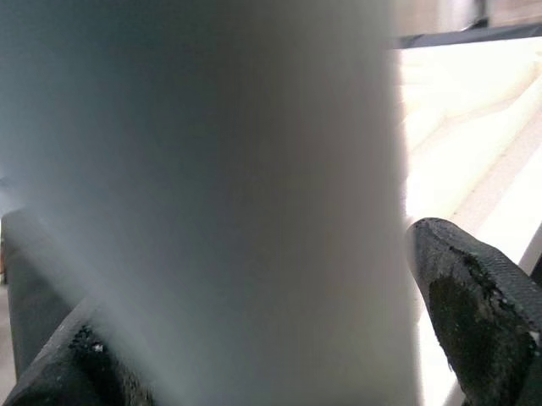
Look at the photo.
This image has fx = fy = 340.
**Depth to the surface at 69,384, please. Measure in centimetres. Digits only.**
5.8

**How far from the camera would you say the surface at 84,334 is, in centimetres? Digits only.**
6.2

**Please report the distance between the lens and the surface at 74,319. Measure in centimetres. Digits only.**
6.9

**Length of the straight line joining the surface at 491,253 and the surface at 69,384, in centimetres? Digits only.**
8.8

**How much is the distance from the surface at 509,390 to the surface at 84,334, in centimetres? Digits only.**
7.7

